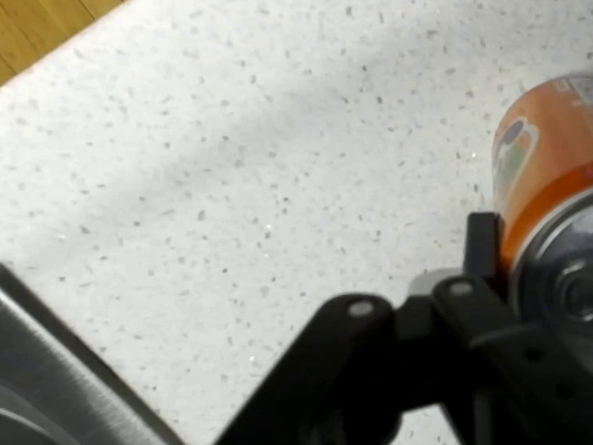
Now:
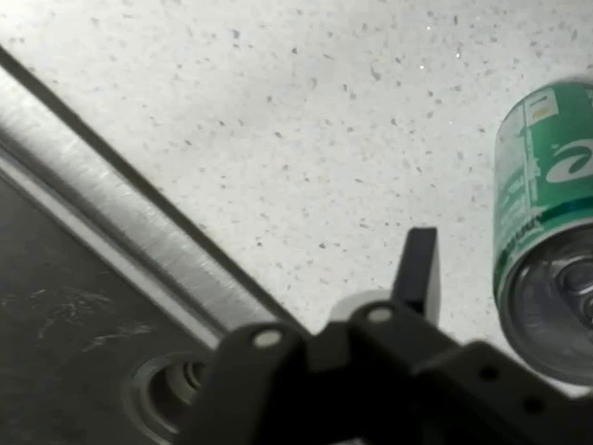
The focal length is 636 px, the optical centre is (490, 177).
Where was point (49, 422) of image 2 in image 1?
out of view
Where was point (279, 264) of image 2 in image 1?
out of view
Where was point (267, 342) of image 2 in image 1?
on the gripper
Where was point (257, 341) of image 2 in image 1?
on the gripper
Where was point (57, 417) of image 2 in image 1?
out of view
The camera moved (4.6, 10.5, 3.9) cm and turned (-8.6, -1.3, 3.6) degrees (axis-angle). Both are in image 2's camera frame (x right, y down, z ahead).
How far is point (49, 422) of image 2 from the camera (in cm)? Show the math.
Same point in image 1: out of view, so can't triangulate
Depth ≈ 50.9 cm
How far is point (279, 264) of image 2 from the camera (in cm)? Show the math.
Same point in image 1: out of view, so can't triangulate
Depth ≈ 28.2 cm
